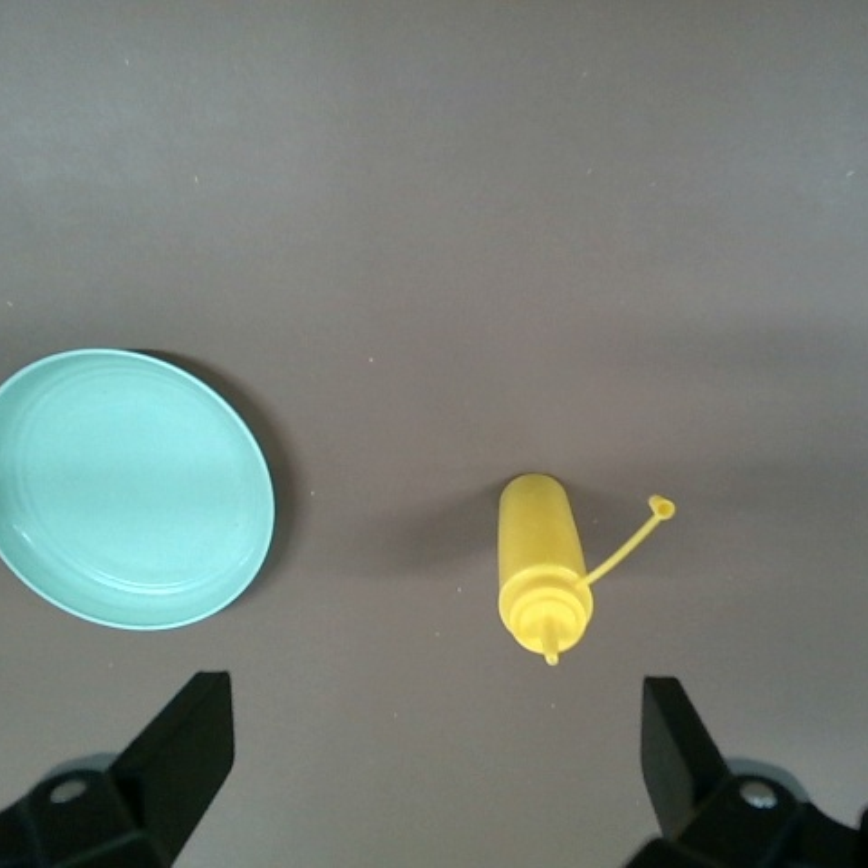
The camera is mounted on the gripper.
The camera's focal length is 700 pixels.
> how far the bottle at (539, 563) from gripper fingers
19.7cm.
